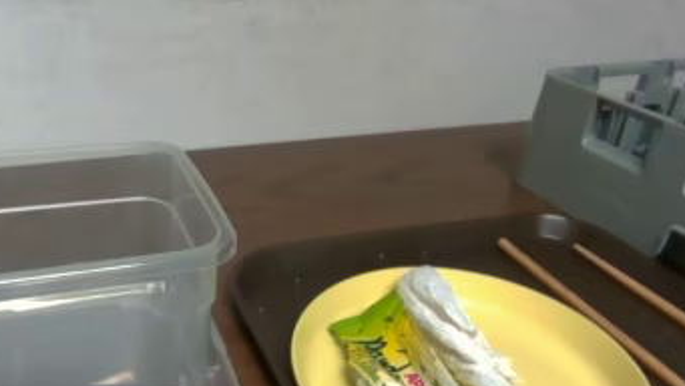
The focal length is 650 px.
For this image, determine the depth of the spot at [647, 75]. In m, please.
0.672
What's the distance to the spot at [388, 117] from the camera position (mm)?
711
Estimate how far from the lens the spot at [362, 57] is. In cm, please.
66.8
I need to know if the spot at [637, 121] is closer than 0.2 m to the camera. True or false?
false
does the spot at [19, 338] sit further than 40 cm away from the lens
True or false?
false
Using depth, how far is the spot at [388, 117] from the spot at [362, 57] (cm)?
7.5
